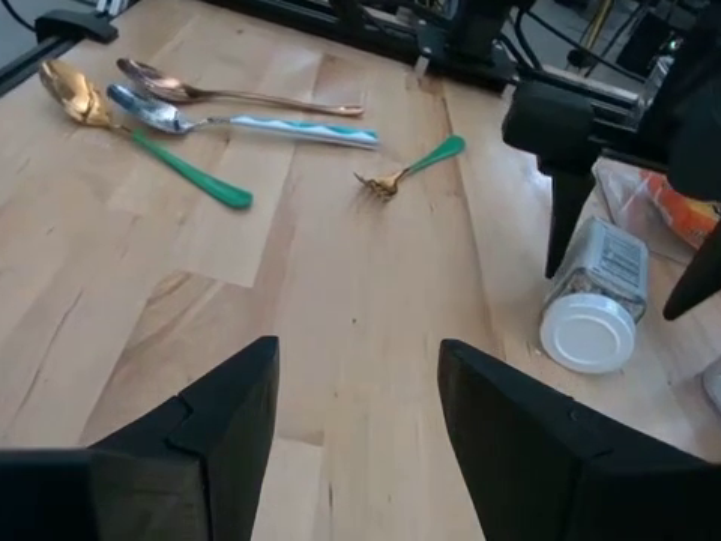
From the camera's point of view, which is nearer: point <473, 217> or point <301, 341>? Reply in plain English. Looking at point <473, 217> and point <301, 341>, the camera sits closer to point <301, 341>.
Which is the more distant of point <284, 462> and point <392, 72>? Reply in plain English. Ranking point <284, 462> and point <392, 72> by depth, the farther comes out as point <392, 72>.
is point <5, 154> nearer to camera compared to point <98, 35> yes
How far does the camera sit from point <132, 161>? Report lengths in inches. Reply in plain English. From where the picture was taken, point <132, 161> is about 10.7 inches away.
Length of the straight line joining point <98, 35> and point <392, 72>? Report lengths in inches. Reply in plain English. In the real scene, point <98, 35> and point <392, 72> are separated by 10.5 inches, point to point.
